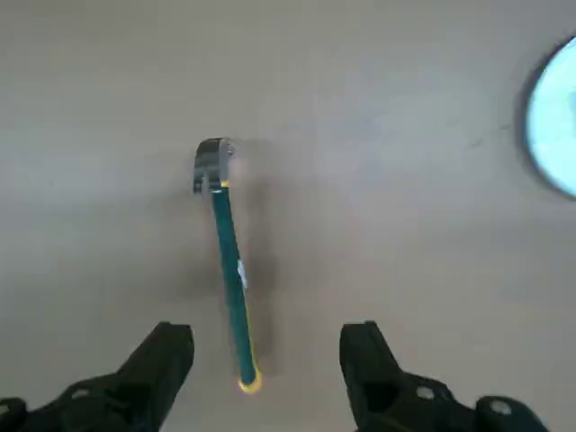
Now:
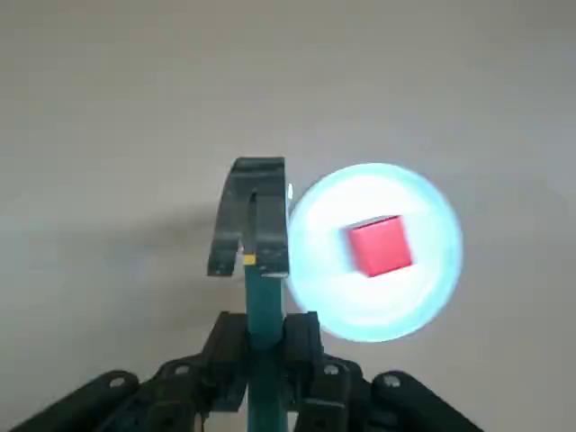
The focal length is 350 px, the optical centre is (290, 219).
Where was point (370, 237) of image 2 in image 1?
out of view
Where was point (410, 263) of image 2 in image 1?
out of view
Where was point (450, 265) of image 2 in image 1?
out of view
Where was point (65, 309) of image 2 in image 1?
[310, 172]
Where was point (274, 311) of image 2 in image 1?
moved
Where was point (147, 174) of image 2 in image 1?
[387, 40]
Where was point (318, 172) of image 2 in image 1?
[557, 35]
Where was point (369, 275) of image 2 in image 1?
out of view
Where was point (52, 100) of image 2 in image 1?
out of view
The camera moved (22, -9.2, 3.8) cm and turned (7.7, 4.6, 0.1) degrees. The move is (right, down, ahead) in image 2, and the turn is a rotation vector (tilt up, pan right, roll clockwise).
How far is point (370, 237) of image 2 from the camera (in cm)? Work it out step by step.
In image 1: out of view, so can't triangulate
Depth by eye ≈ 32.5 cm
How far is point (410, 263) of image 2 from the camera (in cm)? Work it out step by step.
In image 1: out of view, so can't triangulate
Depth by eye ≈ 32.6 cm
